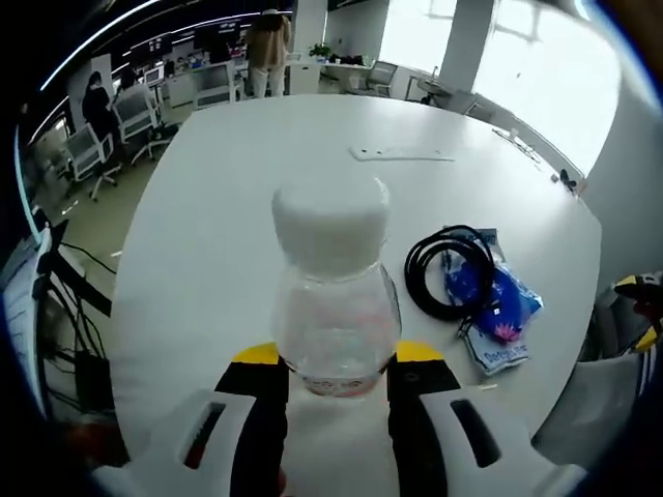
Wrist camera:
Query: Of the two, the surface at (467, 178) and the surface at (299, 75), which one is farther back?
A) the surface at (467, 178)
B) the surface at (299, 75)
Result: B) the surface at (299, 75)
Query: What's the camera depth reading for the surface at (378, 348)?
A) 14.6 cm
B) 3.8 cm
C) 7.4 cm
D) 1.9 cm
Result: C) 7.4 cm
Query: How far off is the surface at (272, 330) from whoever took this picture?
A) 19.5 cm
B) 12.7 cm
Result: A) 19.5 cm
